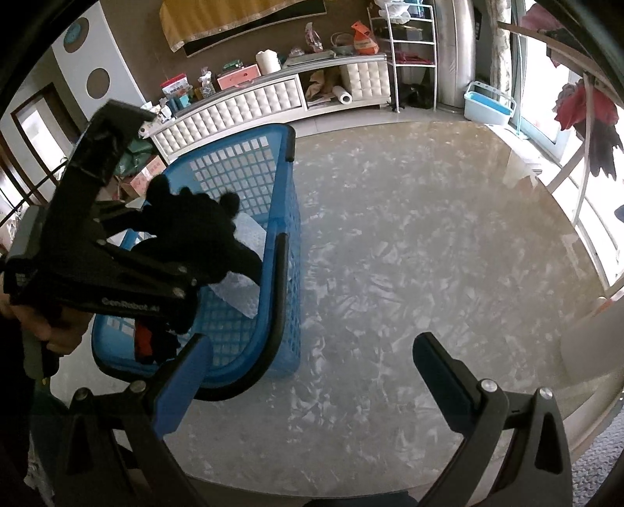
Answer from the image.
- the folded white towel @ (243, 288)-the toy @ (199, 230) closer to camera: toy
- the spot at pixel (489, 352)-the spot at pixel (273, 81) closer to camera: spot at pixel (489, 352)
- the spot at pixel (412, 403)-the white tufted cabinet @ (249, 106) closer to camera: spot at pixel (412, 403)
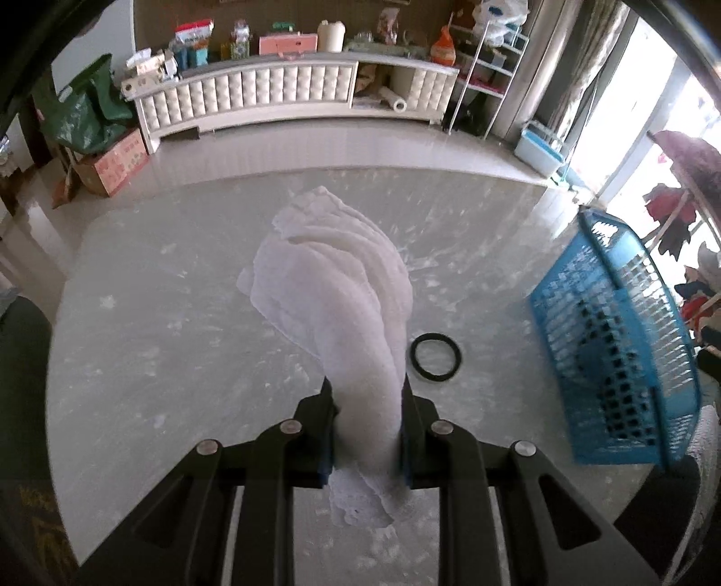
- the white cabinet @ (271, 95)-the marble table @ (158, 343) closer to camera: marble table
- the spot at pixel (467, 424)-the white cloth @ (334, 289) closer to camera: white cloth @ (334, 289)
- the spot at pixel (206, 137)-the spot at pixel (266, 275) closer to camera: spot at pixel (266, 275)
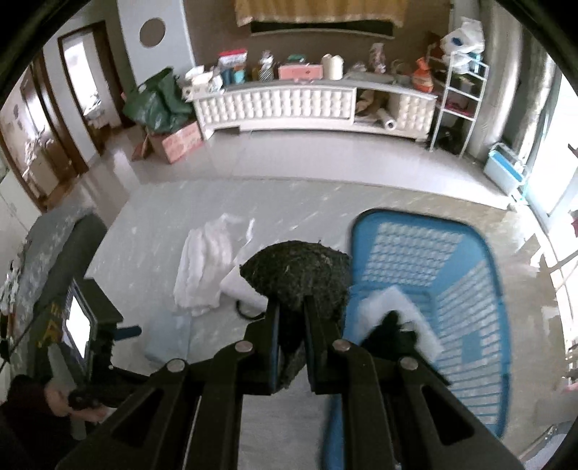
- the spot at pixel (414, 199)-the spot at pixel (285, 410) closer to camera: spot at pixel (285, 410)
- the spot at pixel (178, 100)-the spot at pixel (222, 200) closer to camera: spot at pixel (222, 200)
- the spot at pixel (413, 105)-the spot at pixel (202, 287) closer to camera: spot at pixel (202, 287)
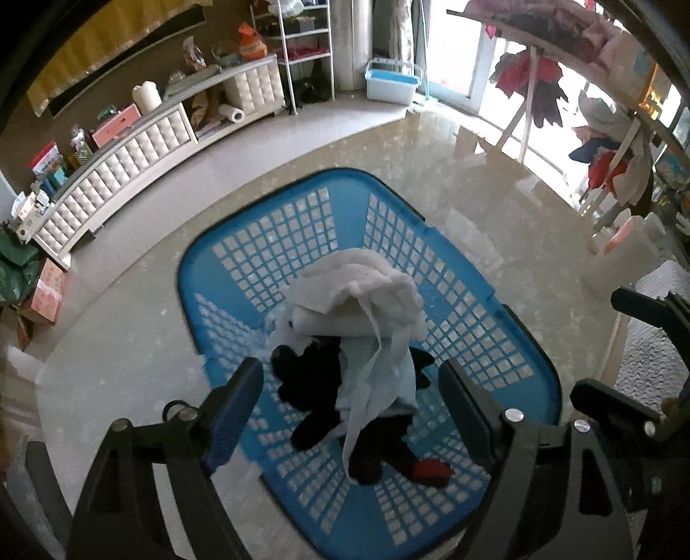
- the fluffy white cloth @ (367, 284)-the blue plastic laundry basket @ (276, 241) closer to camera: fluffy white cloth
- the spot at pixel (527, 214)-the pale blue cloth @ (383, 379) closer to camera: pale blue cloth @ (383, 379)
- the spot at pixel (446, 369)-the spot at pixel (168, 114) closer to camera: spot at pixel (446, 369)
